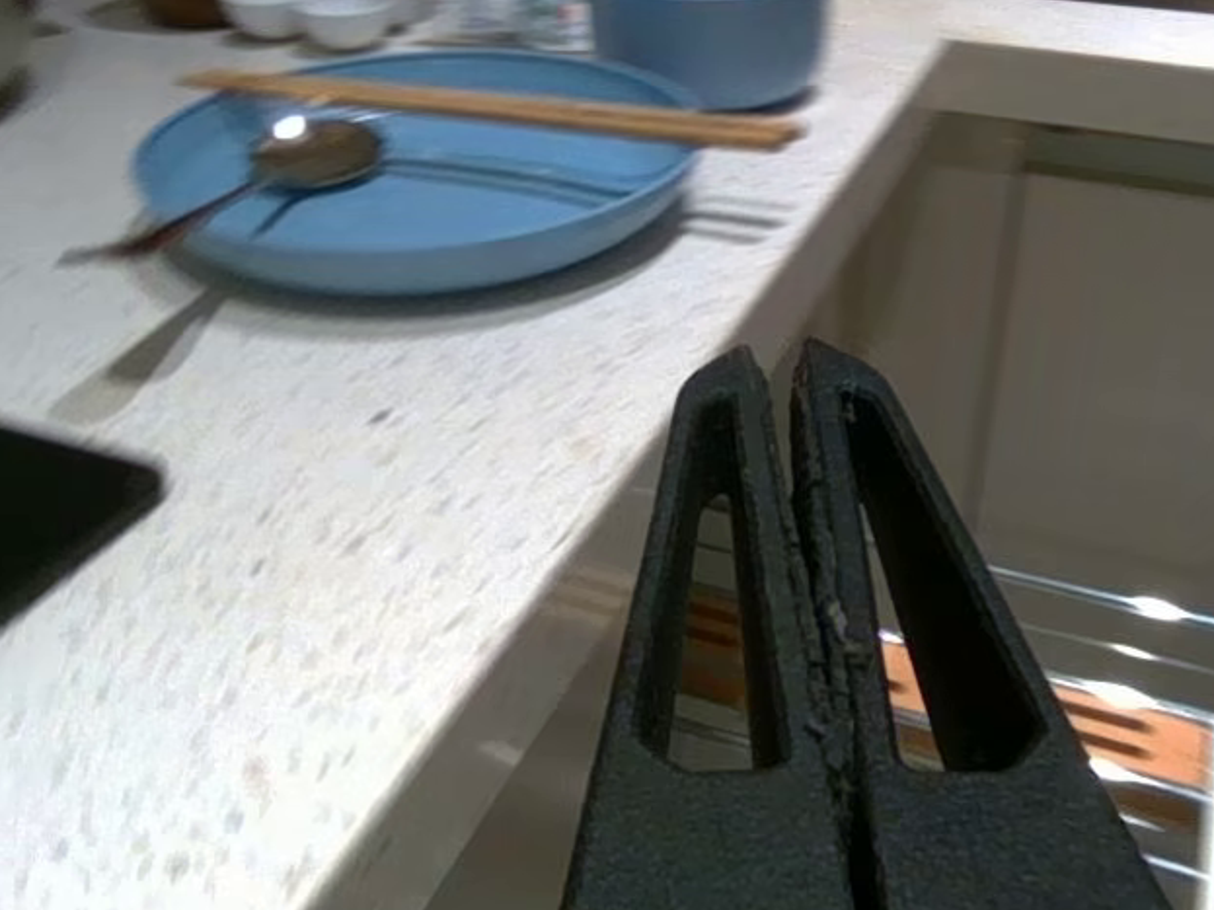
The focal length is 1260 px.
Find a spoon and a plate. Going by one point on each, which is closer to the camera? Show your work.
Spoon: pixel (314, 156), depth ≈ 48.6 cm
Plate: pixel (460, 244), depth ≈ 39.9 cm
Comparison: 39.9 < 48.6
Answer: plate
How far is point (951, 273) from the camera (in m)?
0.752
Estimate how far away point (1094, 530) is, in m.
0.809
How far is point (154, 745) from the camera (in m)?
0.258
